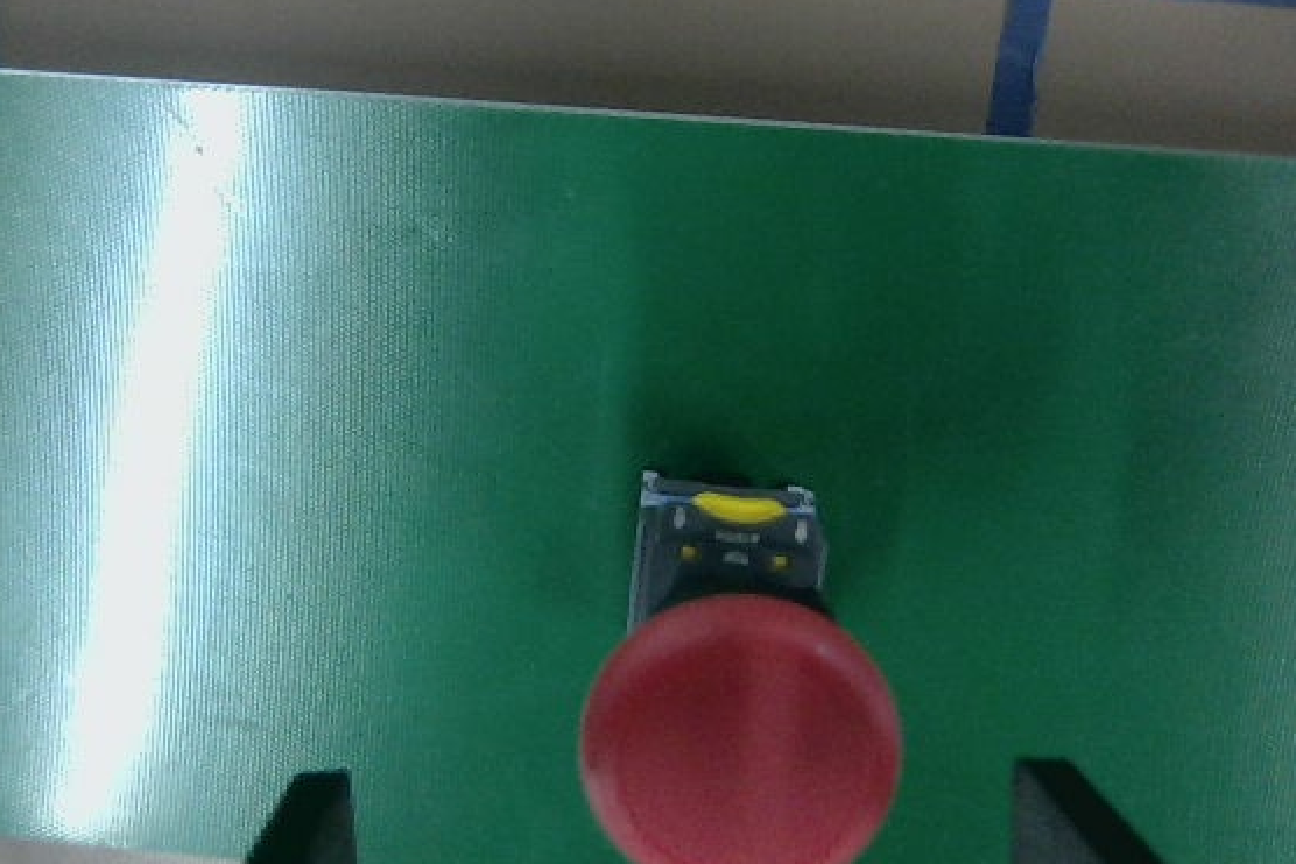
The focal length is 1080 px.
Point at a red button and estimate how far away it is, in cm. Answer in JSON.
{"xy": [742, 725], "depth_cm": 15.5}
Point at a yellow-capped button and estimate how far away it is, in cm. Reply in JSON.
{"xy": [733, 508], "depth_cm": 18.1}
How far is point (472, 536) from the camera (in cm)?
20.5
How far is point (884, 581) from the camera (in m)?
0.201
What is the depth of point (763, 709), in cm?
15.4
